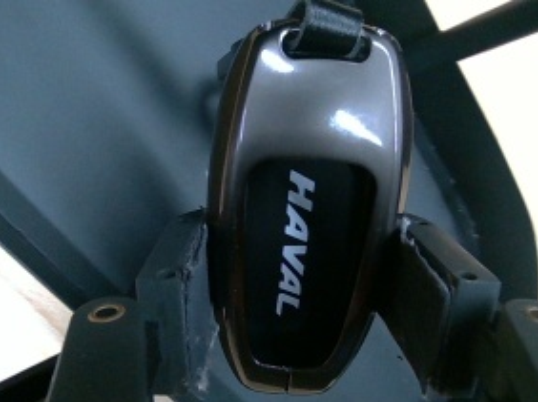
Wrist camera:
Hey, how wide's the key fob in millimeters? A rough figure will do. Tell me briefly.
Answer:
Best guess: 35 mm.
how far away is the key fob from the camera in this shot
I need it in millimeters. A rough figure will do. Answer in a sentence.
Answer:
It's about 74 mm away.
